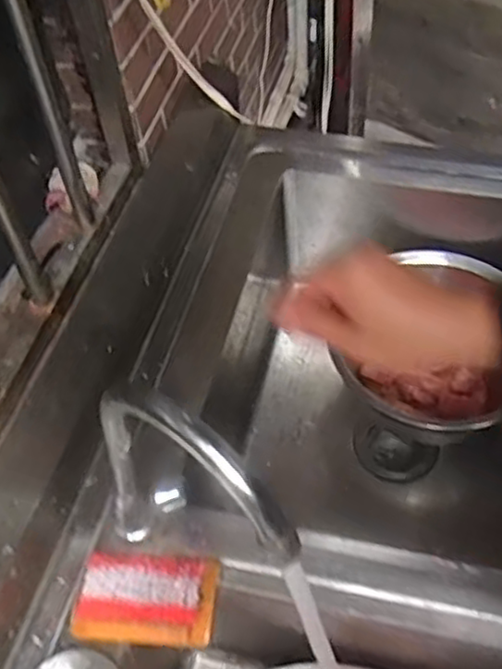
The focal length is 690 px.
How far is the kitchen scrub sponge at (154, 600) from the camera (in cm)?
57.2
